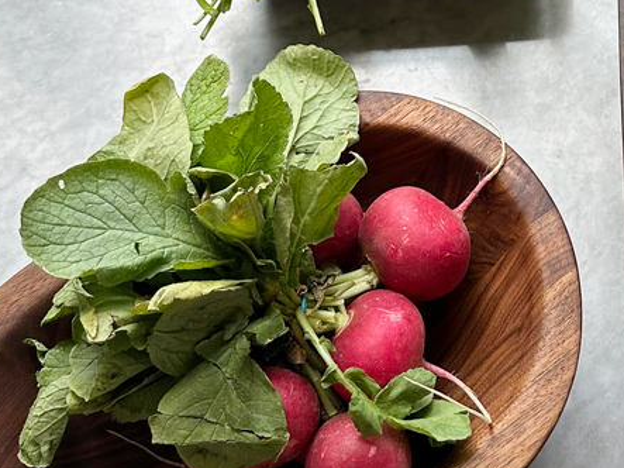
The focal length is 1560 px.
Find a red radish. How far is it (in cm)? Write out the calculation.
Pixel: (419, 240)
Endpoints: (379, 275), (504, 161)
Size in the image = sqrt((504 - 379)**2 + (275 - 161)**2) = 169 px
Real size ~ 6.2 cm
Depth = focal length * real size / size in the image = 1560 * 6.2 / 169 = 57.2 cm
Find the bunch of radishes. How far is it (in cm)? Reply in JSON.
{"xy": [248, 288], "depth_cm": 54.2}
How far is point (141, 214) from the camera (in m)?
0.53
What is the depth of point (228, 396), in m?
0.53
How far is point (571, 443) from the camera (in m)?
0.68
